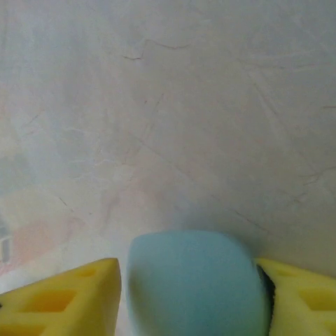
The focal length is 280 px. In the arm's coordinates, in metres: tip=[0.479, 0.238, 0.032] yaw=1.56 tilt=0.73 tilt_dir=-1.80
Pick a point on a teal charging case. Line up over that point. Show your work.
Teal charging case: pixel (195, 280)
Where the gripper would land: (185, 272)
Error right in the image ≈ 0.012 m
Error up in the image ≈ 0.010 m, ignoring height (the point only appears below the landing spot because of the viewpoint)
Image right, in the arm's axes = (cos(yaw), sin(yaw)) = (cos(1.56), sin(1.56)) = (0.011, 1.000)
Image up, in the arm's axes = (-sin(yaw), cos(yaw)) = (-1.000, 0.011)
Move = error right × image right + error up × image up = 0.012 × (0.011, 1.000) + 0.010 × (-1.000, 0.011) = (-0.010, 0.012) m
Target = tip + move = (0.479, 0.238) + (-0.010, 0.012) = (0.469, 0.250) m
Distance to move = √((-0.010)² + 0.012²) = 0.016 m
Lined up to begin with (within 0.02 m)? 0.016 < 0.02, so yes
